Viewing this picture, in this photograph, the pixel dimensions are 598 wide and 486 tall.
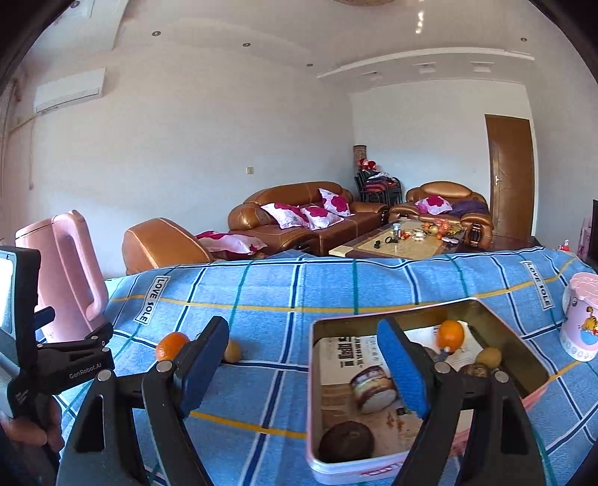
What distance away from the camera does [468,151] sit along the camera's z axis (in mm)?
2802

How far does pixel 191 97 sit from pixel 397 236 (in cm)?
247.4

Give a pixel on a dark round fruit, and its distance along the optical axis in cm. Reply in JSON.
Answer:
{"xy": [345, 442], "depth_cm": 11.5}

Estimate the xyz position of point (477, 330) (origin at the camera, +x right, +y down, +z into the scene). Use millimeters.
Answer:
(212, 88, 207)

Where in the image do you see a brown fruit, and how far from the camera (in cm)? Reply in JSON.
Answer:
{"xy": [487, 357], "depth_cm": 15.2}

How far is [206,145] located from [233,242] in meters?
1.44

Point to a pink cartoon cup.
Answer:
[580,317]

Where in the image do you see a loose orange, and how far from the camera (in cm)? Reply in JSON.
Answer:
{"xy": [169, 344], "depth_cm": 20.8}

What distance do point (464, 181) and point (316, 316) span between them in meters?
4.09

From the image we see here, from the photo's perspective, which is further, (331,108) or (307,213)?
(331,108)

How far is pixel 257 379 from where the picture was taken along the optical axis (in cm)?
20.6

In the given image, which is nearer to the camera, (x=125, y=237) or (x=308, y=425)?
(x=308, y=425)

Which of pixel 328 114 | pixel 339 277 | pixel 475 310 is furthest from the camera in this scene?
pixel 328 114

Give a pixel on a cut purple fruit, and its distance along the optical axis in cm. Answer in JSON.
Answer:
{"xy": [373, 388], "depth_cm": 14.8}

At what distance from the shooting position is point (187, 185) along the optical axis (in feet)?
6.75

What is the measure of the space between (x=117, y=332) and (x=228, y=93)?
2.83m

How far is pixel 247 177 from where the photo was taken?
8.434 ft

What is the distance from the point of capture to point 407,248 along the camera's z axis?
4.760ft

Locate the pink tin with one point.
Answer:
[376,465]

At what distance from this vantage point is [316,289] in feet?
0.97

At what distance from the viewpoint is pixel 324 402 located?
17.3 cm

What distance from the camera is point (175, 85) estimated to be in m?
1.63

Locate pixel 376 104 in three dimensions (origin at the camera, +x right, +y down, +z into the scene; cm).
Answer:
(143.4, -295.0, 355.2)
